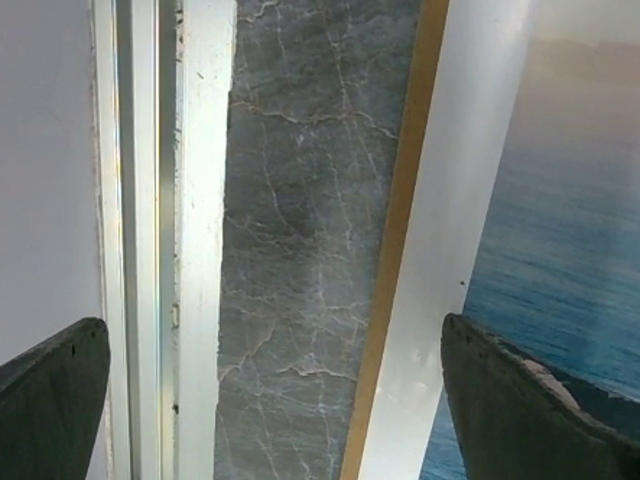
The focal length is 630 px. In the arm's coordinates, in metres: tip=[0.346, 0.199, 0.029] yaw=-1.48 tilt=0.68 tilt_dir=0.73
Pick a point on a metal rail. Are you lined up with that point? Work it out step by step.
Metal rail: pixel (150, 193)
Spot straight below the gripper: (311, 296)
Gap right in the image ≈ -0.072 m
Gap up in the image ≈ 0.015 m
Image right, in the arm's axes = (cos(yaw), sin(yaw)) = (cos(-1.48), sin(-1.48)) = (0.091, -0.996)
Image up, in the arm's axes = (-sin(yaw), cos(yaw)) = (0.996, 0.091)
Move = gap right × image right + gap up × image up = -0.072 × (0.091, -0.996) + 0.015 × (0.996, 0.091) = (0.008, 0.073) m
New position = tip + move = (0.346, 0.199) + (0.008, 0.073) = (0.354, 0.272) m
Distance to move = √(0.008² + 0.073²) = 0.073 m
Lined up (within 0.02 m)? 0.073 ≥ 0.02, so no
